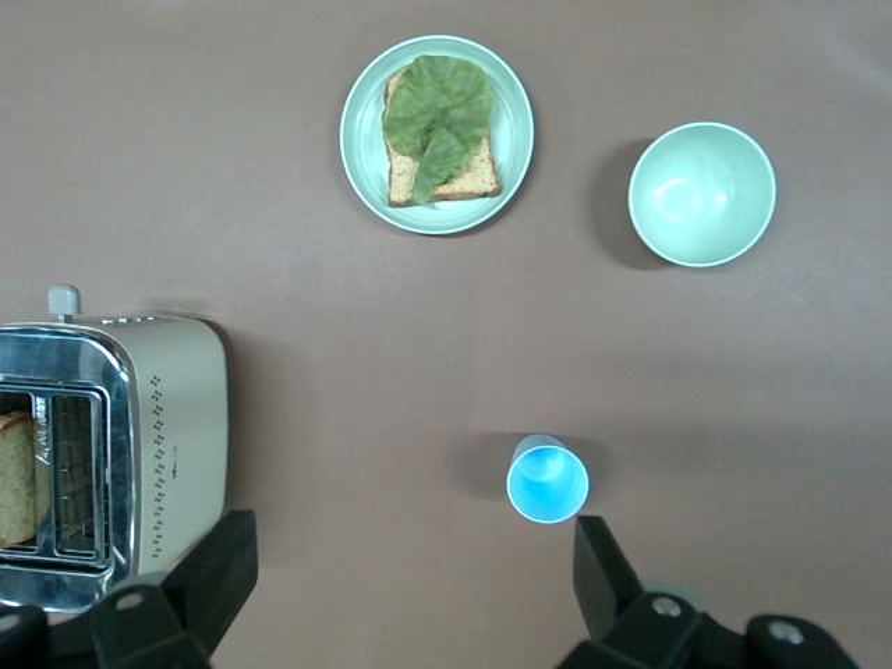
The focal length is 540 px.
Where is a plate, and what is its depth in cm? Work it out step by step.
Location: (364, 154)
Edges: (367, 204), (506, 65)
Size in pixels = sqrt((506 - 367)**2 + (204 - 65)**2) = 197 px
Actual size ~ 19.9 cm
Depth = focal length * actual size / size in pixels = 540 * 19.9 / 197 = 54.5 cm
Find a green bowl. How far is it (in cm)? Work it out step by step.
Location: (701, 188)
Edges: (629, 195), (775, 195)
Size in pixels = 775 - 629 = 146 px
Actual size ~ 13.4 cm
Depth = focal length * actual size / size in pixels = 540 * 13.4 / 146 = 49.6 cm
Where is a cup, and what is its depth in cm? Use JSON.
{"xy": [547, 484], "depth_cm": 58.9}
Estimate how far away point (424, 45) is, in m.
0.55
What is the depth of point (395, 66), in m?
0.56
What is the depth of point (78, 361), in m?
0.44
